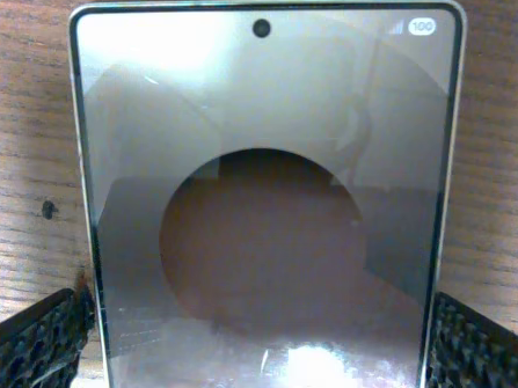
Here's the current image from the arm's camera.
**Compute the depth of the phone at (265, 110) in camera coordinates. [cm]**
8.2 cm

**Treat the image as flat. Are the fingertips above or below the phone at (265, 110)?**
below

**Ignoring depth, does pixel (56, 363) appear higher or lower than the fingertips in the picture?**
lower

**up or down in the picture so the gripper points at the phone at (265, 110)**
up

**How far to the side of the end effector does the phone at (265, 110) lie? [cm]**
0.3 cm right

